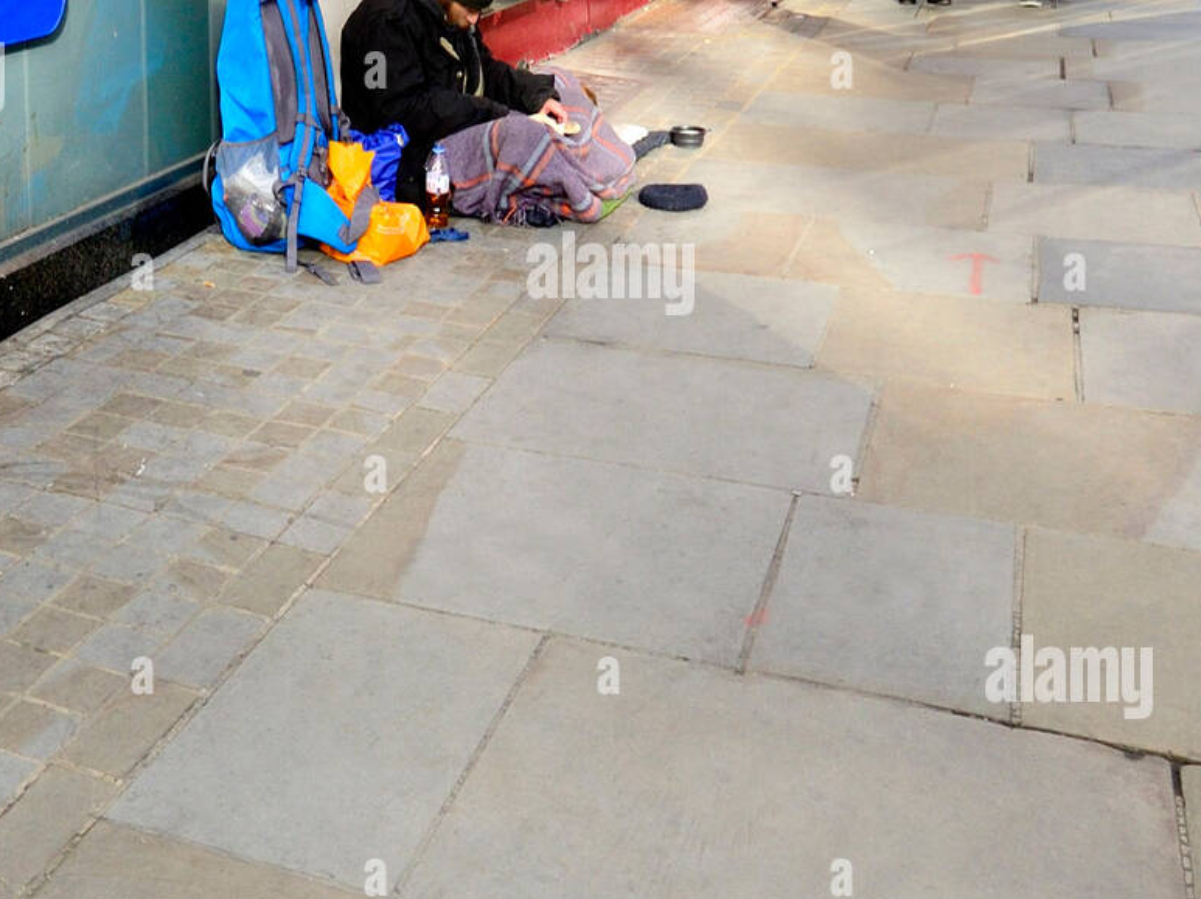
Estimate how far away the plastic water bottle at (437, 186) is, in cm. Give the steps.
Edges: (437, 144), (437, 239)
Real span ~ 34.9 cm
Apparent span = 239 - 144 = 95 px
Focal length ~ 1740 px
Distance = focal length * real span / apparent span = 1740 * 34.9 / 95 = 639.2 cm
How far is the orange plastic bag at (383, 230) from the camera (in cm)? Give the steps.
Edges: (357, 241), (428, 241)
Real span ~ 24.7 cm
Apparent span = 428 - 357 = 71 px
Distance = focal length * real span / apparent span = 1740 * 24.7 / 71 = 605.3 cm
